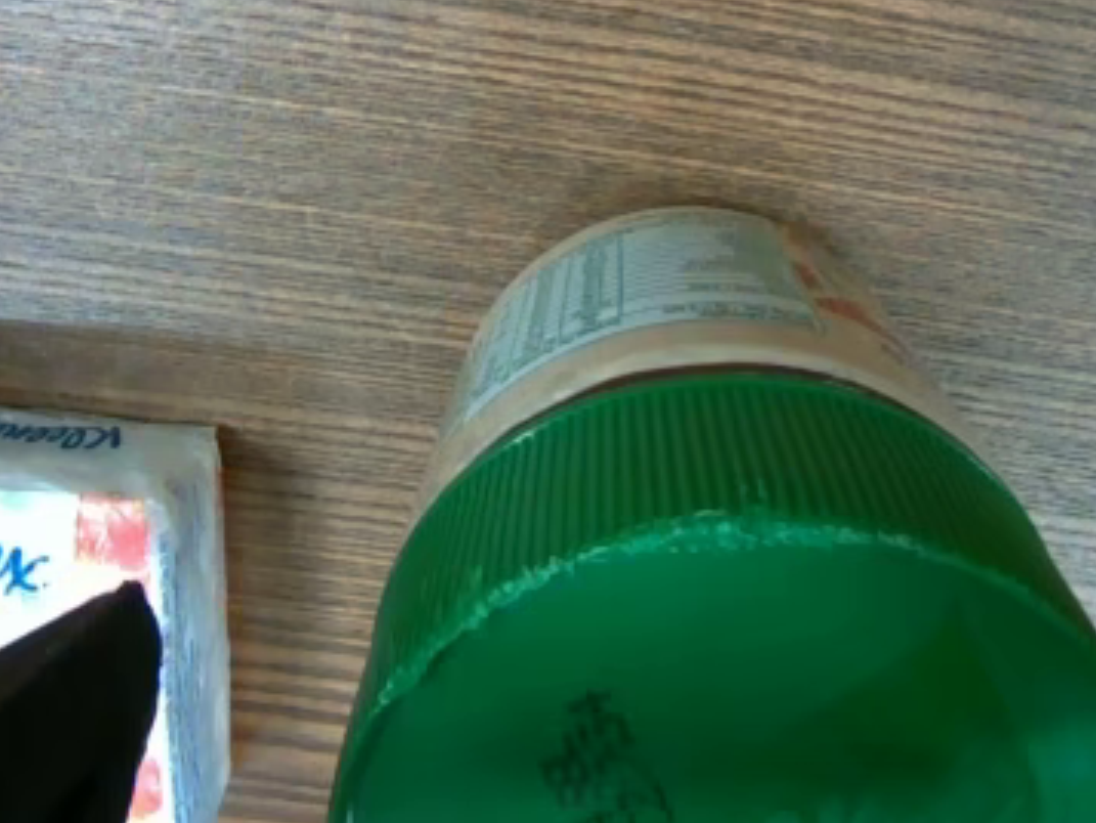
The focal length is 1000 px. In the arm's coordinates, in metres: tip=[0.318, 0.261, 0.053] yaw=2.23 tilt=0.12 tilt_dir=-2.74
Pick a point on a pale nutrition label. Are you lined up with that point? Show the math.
Pale nutrition label: at (692, 265)
Going straight down, the gripper lands at: (622, 645)
Gap right in the image ≈ 0.009 m
Gap up in the image ≈ 0.028 m
Image right, in the arm's axes = (cos(yaw), sin(yaw)) = (cos(2.23), sin(2.23)) = (-0.612, 0.790)
Image up, in the arm's axes = (-sin(yaw), cos(yaw)) = (-0.790, -0.612)
Move = gap right × image right + gap up × image up = 0.009 × (-0.612, 0.790) + 0.028 × (-0.790, -0.612) = (-0.028, -0.010) m
New position = tip + move = (0.318, 0.261) + (-0.028, -0.010) = (0.290, 0.251) m
Distance to move = √((-0.028)² + (-0.010)²) = 0.030 m
Lined up (within 0.02 m)? 0.030 ≥ 0.02, so no
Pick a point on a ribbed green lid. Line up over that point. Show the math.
Ribbed green lid: at (735, 631)
Going straight down, the gripper lands at: (622, 645)
Gap right in the image ≈ 0.008 m
Gap up in the image ≈ 0.017 m
Image right, in the arm's axes = (cos(yaw), sin(yaw)) = (cos(2.23), sin(2.23)) = (-0.612, 0.790)
Image up, in the arm's axes = (-sin(yaw), cos(yaw)) = (-0.790, -0.612)
Move = gap right × image right + gap up × image up = 0.008 × (-0.612, 0.790) + 0.017 × (-0.790, -0.612) = (-0.018, -0.004) m
New position = tip + move = (0.318, 0.261) + (-0.018, -0.004) = (0.300, 0.257) m
Distance to move = √((-0.018)² + (-0.004)²) = 0.018 m
Lined up before moving (within 0.02 m)? 0.018 < 0.02, so yes
